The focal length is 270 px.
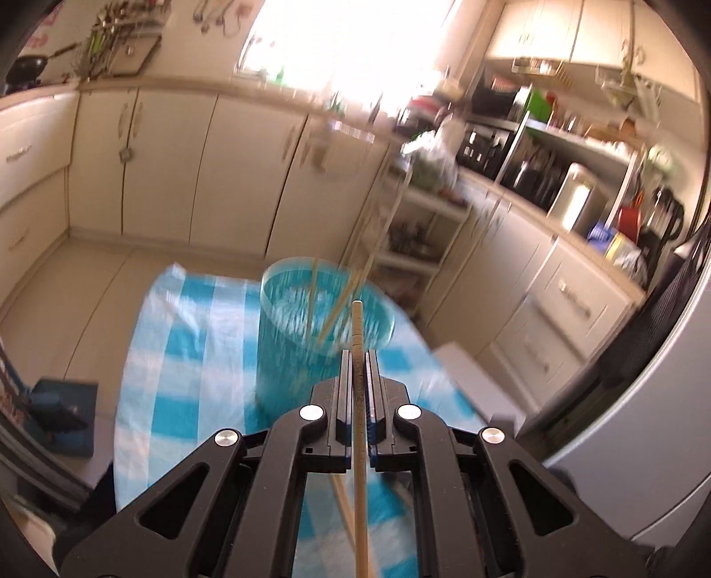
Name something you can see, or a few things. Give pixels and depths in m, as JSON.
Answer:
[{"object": "wooden chopstick", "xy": [357, 328], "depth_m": 0.140}, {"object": "shelf rack", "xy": [421, 214], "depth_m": 1.244}, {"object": "basket", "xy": [289, 351], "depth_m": 0.221}]

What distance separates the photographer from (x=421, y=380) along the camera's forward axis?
43.5 cm

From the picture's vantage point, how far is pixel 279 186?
1.040 metres

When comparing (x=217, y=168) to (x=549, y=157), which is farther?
(x=549, y=157)

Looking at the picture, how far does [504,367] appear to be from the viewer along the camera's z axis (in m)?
0.834

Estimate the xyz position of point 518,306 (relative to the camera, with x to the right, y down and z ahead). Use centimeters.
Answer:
(57.6, 5.9, 83.1)

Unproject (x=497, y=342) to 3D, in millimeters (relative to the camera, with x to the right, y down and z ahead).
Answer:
(530, 196, 890)

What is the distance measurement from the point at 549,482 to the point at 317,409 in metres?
0.073

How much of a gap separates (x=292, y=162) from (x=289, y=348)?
0.973 metres

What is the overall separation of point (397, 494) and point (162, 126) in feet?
4.177

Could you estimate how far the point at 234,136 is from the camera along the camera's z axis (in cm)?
86.5

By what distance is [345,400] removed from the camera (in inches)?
3.57

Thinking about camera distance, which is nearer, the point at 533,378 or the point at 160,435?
the point at 160,435

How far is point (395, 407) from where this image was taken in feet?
0.284

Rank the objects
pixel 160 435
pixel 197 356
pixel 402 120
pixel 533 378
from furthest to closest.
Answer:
pixel 402 120 > pixel 533 378 > pixel 197 356 > pixel 160 435

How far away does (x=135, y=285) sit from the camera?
841mm

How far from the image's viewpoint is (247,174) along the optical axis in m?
0.975

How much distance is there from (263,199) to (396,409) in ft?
3.698
